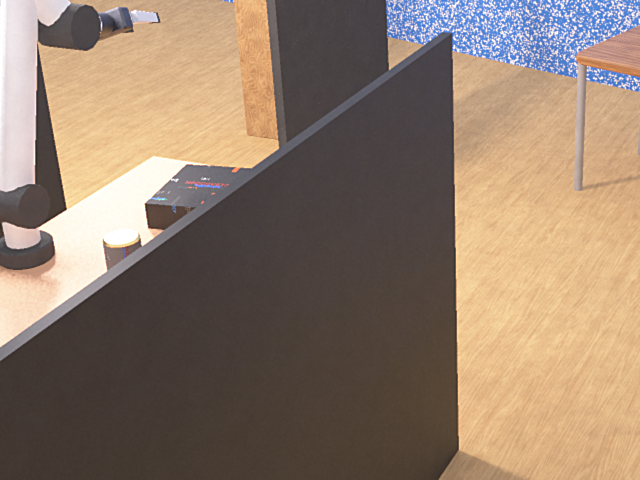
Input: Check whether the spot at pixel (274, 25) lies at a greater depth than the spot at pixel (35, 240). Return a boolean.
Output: true
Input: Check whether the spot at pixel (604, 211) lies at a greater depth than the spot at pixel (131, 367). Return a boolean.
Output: true
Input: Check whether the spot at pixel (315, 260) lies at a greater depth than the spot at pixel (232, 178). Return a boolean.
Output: false
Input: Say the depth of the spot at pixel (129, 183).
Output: I'd estimate 2.56 m.
